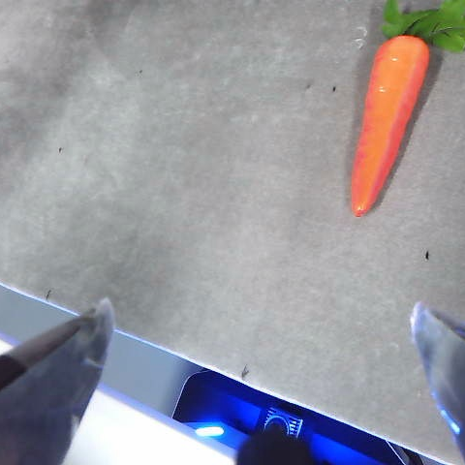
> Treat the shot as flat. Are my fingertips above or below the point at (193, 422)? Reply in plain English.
In the shot, the fingertips are above the point at (193, 422).
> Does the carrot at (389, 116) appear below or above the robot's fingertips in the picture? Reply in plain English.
In the picture, the carrot at (389, 116) is above the robot's fingertips.
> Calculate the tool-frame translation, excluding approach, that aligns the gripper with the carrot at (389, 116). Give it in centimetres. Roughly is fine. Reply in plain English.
To center the carrot at (389, 116) on the tool axis, the gripper moves 9 cm right and 3 cm up.
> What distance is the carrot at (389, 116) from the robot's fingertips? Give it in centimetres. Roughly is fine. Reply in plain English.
The fingertips are 24 cm from the carrot at (389, 116).
